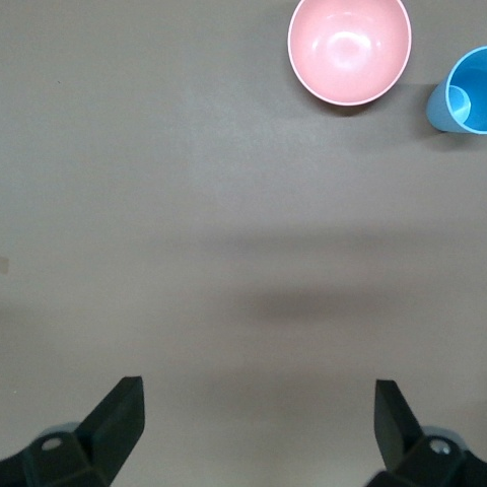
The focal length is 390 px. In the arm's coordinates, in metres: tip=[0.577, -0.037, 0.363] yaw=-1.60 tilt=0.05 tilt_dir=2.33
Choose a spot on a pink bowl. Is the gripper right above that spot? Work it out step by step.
Pink bowl: pixel (348, 45)
Going straight down, the gripper lands at: (286, 249)
Error right in the image ≈ 0.076 m
Error up in the image ≈ 0.248 m
Image right, in the arm's axes = (cos(yaw), sin(yaw)) = (cos(-1.60), sin(-1.60)) = (-0.029, -1.000)
Image up, in the arm's axes = (-sin(yaw), cos(yaw)) = (1.000, -0.029)
Move = error right · image right + error up · image up = 0.076 · (-0.029, -1.000) + 0.248 · (1.000, -0.029) = (0.246, -0.083) m
New position = tip + move = (0.577, -0.037) + (0.246, -0.083) = (0.823, -0.120) m
Distance to move = √(0.246² + (-0.083)²) = 0.260 m
Lined up (within 0.02 m)? 0.260 ≥ 0.02, so no
